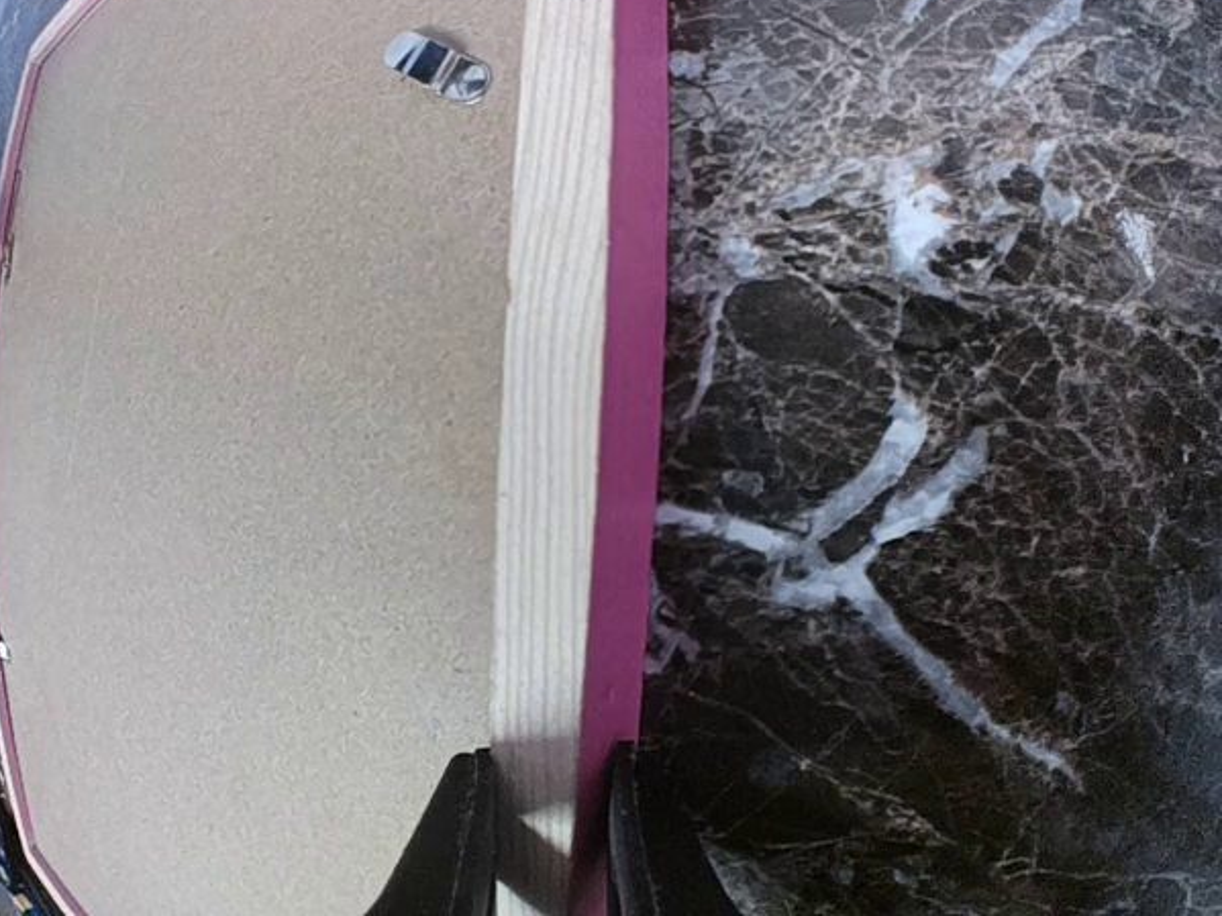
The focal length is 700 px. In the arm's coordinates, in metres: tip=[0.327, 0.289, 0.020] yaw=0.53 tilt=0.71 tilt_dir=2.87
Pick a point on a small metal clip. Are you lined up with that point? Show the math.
Small metal clip: at (453, 74)
Spot straight below the gripper: (553, 782)
Error right in the image ≈ -0.020 m
Error up in the image ≈ 0.114 m
Image right, in the arm's axes = (cos(yaw), sin(yaw)) = (cos(0.53), sin(0.53)) = (0.863, 0.506)
Image up, in the arm's axes = (-sin(yaw), cos(yaw)) = (-0.506, 0.863)
Move = error right · image right + error up · image up = -0.020 · (0.863, 0.506) + 0.114 · (-0.506, 0.863) = (-0.075, 0.088) m
New position = tip + move = (0.327, 0.289) + (-0.075, 0.088) = (0.252, 0.377) m
Distance to move = √((-0.075)² + 0.088²) = 0.116 m
Lined up (within 0.02 m)? 0.116 ≥ 0.02, so no
